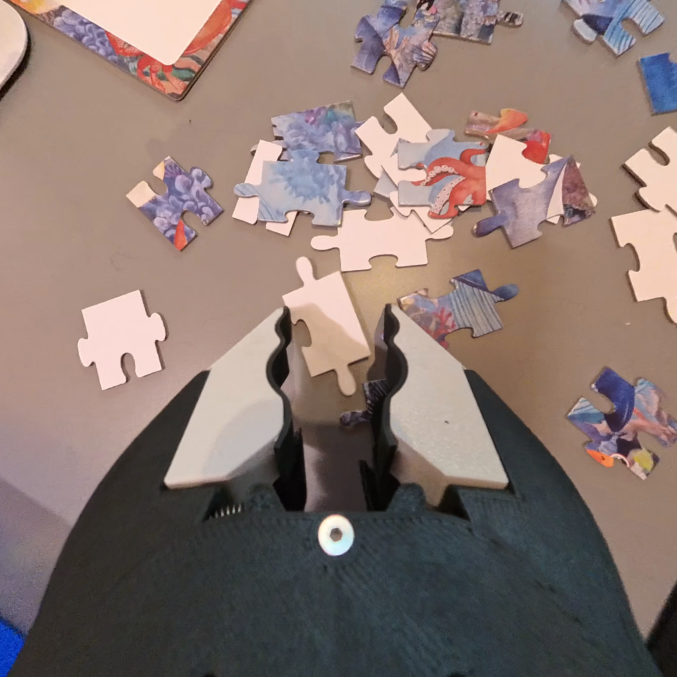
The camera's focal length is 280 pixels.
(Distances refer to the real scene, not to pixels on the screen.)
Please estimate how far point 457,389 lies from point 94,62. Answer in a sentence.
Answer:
Measured point to point, point 457,389 and point 94,62 are 272 millimetres apart.
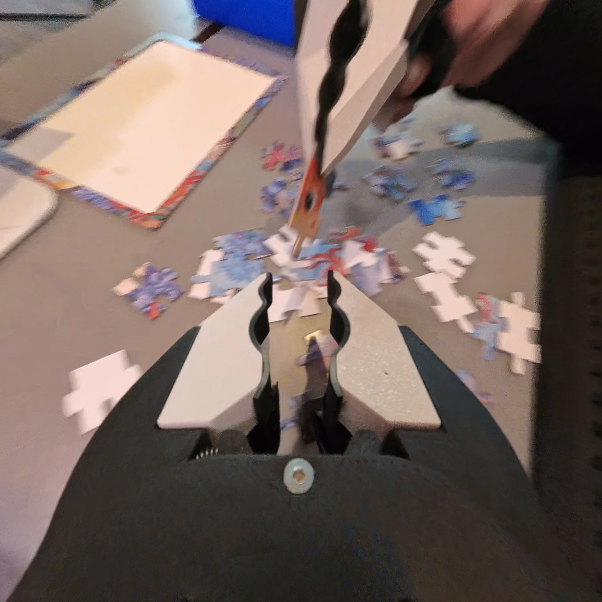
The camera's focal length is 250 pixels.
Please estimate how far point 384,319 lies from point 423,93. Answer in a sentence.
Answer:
Measured point to point, point 384,319 and point 423,93 are 152 millimetres apart.
